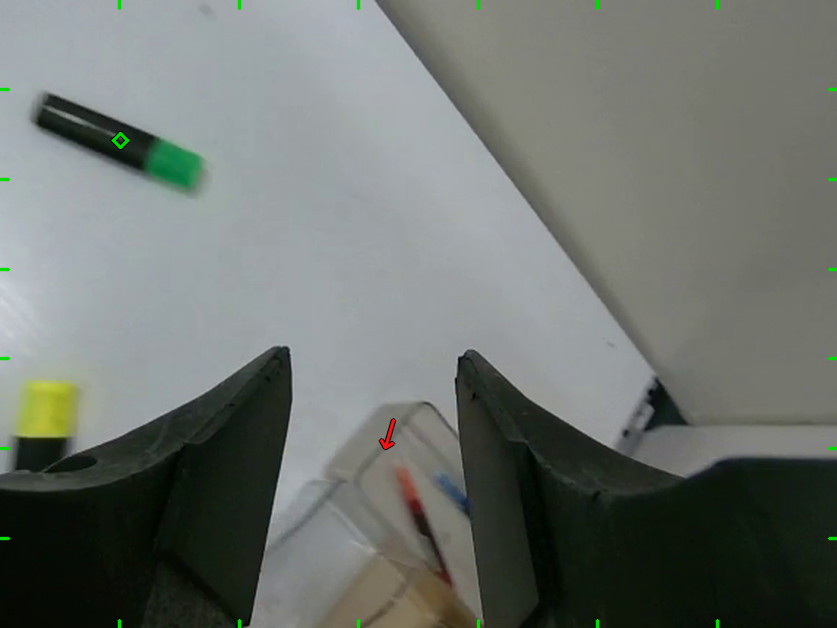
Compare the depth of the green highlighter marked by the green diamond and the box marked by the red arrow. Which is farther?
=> the box
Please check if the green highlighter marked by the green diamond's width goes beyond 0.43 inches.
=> yep
